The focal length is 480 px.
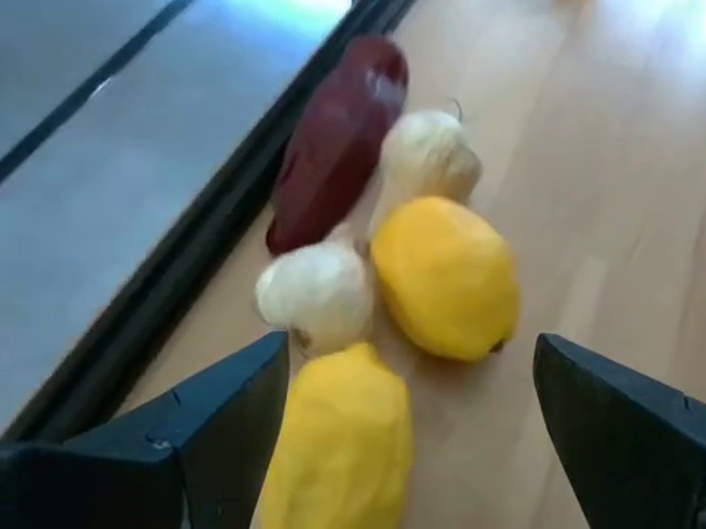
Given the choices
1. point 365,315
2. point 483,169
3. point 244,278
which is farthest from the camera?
point 483,169

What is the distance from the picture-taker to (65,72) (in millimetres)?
1649

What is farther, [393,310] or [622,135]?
[622,135]

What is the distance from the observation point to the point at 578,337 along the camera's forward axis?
195 mm

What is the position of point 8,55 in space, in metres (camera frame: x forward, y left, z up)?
(1.713, 1.205, 0.733)

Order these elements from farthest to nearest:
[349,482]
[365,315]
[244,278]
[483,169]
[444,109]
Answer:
[444,109] → [483,169] → [244,278] → [365,315] → [349,482]

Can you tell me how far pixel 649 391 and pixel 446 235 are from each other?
0.10m

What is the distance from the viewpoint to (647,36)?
280 mm

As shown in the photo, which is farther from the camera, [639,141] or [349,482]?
[639,141]

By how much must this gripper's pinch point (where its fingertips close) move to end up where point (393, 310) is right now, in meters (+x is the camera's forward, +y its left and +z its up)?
(0.072, -0.001, 0.003)

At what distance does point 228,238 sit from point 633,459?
0.19m

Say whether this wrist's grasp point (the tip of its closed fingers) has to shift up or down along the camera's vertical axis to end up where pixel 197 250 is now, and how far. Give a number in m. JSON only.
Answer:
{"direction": "up", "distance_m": 0.026}

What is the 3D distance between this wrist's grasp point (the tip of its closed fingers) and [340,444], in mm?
49

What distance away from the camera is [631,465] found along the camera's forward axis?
70 mm

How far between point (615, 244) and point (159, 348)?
20.8 centimetres

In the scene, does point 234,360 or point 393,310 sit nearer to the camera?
point 234,360

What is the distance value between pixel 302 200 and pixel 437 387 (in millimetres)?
98

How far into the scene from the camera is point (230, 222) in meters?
0.22

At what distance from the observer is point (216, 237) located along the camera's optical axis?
21.4 centimetres

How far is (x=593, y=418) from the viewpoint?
3.15 inches

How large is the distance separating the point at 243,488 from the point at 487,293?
11.2cm

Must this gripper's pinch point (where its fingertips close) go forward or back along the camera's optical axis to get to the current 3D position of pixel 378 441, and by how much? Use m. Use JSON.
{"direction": "forward", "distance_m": 0.034}

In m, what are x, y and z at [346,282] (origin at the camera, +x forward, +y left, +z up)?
(0.171, 0.002, -0.007)

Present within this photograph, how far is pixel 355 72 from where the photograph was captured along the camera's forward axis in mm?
233

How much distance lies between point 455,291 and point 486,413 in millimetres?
55

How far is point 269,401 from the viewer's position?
0.09 meters

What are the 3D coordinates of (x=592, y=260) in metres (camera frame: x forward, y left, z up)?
(0.211, -0.109, 0.002)
